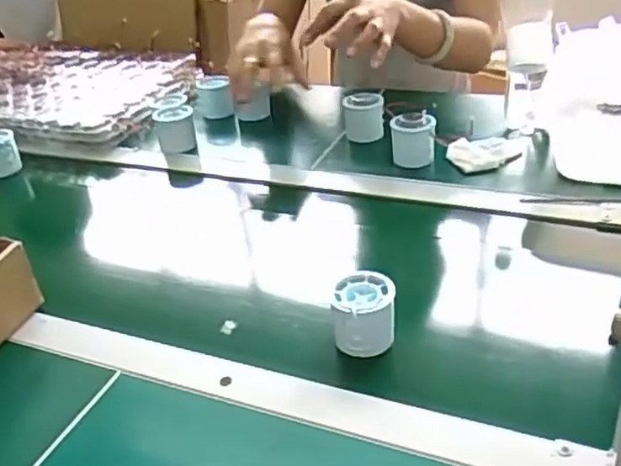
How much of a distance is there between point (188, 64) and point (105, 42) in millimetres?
232

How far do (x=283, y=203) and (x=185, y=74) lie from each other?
0.305m

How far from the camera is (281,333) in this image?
60.2 cm

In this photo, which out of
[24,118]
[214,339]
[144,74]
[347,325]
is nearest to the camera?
[347,325]

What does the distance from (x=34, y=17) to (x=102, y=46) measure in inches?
23.60

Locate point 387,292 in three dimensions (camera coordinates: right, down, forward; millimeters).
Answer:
(65, 50, 557)

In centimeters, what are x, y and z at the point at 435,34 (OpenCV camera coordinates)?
(15.9, -25.2, 84.7)

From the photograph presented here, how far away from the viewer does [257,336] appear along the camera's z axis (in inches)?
23.68

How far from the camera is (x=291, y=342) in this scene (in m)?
0.595

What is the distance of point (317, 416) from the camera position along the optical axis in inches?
19.99

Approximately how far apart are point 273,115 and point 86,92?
12.96 inches

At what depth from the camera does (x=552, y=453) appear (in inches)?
17.75

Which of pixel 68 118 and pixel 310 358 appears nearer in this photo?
pixel 310 358

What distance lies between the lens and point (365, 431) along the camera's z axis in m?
0.494

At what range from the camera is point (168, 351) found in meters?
0.590

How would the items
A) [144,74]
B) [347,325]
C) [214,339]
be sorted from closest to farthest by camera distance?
[347,325], [214,339], [144,74]

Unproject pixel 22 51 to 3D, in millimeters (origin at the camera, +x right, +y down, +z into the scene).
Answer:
(-569, -358, 1312)

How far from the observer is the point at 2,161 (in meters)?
0.960

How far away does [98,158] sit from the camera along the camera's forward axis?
99.0 centimetres

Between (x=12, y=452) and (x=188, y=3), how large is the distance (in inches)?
35.51

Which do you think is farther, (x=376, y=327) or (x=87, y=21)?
(x=87, y=21)

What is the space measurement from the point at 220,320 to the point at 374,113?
1.395 ft

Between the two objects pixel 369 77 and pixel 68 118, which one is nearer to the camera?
pixel 68 118
